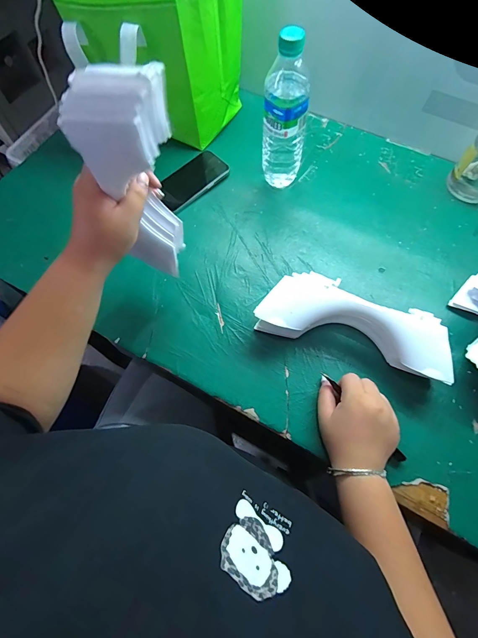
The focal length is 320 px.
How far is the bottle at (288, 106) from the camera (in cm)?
49.8
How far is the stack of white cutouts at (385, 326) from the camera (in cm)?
45.4
